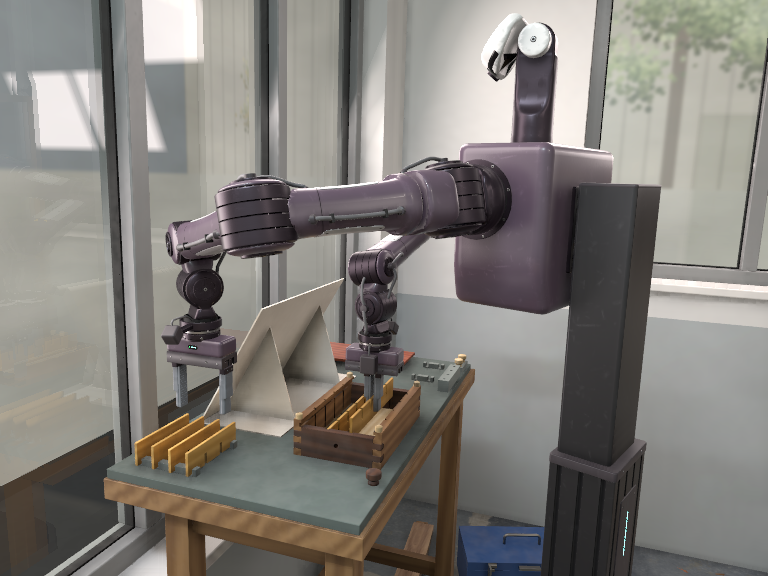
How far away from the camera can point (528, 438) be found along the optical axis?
2417mm

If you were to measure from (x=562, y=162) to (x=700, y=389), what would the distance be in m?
1.62

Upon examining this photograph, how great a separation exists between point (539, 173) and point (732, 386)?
167.2 cm

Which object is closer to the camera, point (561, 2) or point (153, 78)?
point (561, 2)

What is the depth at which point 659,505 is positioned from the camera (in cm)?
229.2

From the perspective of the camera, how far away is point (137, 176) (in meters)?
1.15

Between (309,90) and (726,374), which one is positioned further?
(309,90)

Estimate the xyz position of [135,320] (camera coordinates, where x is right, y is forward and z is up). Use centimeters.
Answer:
(-48.4, 118.6, -6.3)

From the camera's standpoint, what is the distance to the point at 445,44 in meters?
2.28

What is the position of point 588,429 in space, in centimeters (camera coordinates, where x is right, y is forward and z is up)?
(33.3, 99.0, -23.0)

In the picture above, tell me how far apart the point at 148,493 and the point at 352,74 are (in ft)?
5.12

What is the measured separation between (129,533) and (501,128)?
1.77m

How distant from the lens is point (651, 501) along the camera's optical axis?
2.30m

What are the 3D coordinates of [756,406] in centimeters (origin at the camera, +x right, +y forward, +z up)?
(130.3, 213.0, -41.5)

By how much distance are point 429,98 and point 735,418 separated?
5.280ft

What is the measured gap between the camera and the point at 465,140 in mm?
2311

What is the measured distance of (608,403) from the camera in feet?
3.16

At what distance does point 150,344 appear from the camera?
1226 millimetres

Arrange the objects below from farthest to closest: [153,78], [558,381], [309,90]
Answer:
[309,90] → [153,78] → [558,381]

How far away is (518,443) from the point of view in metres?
2.43

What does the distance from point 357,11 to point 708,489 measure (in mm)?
2118

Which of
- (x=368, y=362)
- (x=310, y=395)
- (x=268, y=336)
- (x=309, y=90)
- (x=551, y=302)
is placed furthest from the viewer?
(x=309, y=90)

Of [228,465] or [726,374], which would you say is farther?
[726,374]
